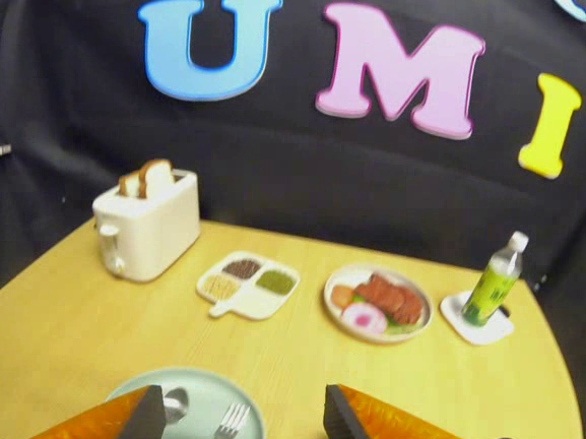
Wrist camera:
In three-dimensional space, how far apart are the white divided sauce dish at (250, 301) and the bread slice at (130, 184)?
0.326 m
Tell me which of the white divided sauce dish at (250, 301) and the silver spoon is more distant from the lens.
the white divided sauce dish
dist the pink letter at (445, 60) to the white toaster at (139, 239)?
0.742 m
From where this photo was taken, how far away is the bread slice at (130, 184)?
0.570 m
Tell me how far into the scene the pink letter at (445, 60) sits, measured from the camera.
0.478 m
